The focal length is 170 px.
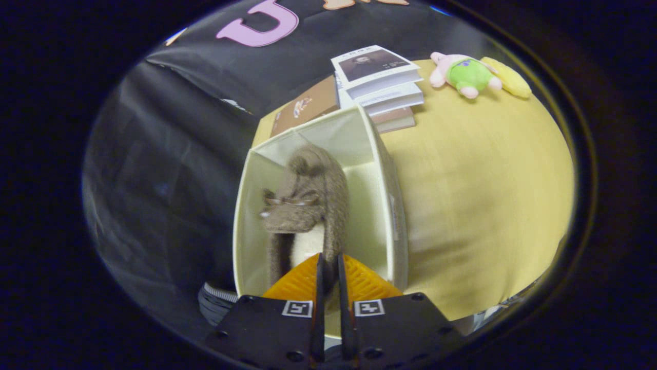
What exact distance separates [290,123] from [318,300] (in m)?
0.474

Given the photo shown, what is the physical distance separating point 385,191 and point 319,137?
0.141 metres

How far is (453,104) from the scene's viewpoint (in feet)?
0.874

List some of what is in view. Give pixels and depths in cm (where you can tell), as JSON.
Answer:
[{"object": "brown box", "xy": [305, 105], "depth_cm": 40.7}, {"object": "yellow table", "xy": [477, 195], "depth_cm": 20.8}, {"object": "fuzzy brown shoe", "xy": [308, 205]}, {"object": "open cream storage box", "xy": [387, 205]}]

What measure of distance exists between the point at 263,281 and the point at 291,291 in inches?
6.61

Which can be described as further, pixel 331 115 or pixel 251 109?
pixel 251 109

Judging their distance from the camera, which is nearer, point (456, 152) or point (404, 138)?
point (456, 152)

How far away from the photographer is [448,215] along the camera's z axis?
8.87 inches

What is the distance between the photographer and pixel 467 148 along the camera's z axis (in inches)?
9.27

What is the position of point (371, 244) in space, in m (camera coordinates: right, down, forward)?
(0.062, 0.096, 0.252)

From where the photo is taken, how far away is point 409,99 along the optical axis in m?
0.257

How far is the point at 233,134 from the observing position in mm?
650

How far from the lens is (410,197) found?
266 mm

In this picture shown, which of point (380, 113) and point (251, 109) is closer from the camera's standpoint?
point (380, 113)

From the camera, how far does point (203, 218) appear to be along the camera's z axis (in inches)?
20.39

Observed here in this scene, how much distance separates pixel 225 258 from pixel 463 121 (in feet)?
3.057

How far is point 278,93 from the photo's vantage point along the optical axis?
2.155 ft

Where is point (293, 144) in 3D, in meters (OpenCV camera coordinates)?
(-0.058, -0.079, 0.235)
